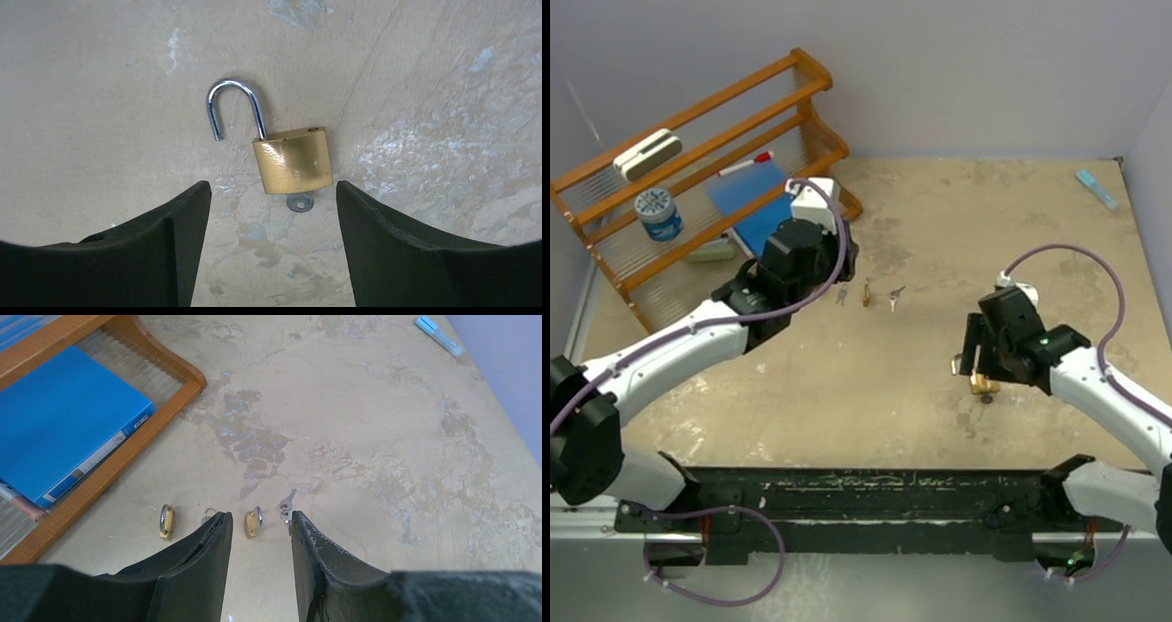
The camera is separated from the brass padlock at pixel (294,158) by 0.180 meters.
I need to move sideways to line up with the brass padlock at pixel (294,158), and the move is 0.013 meters right.
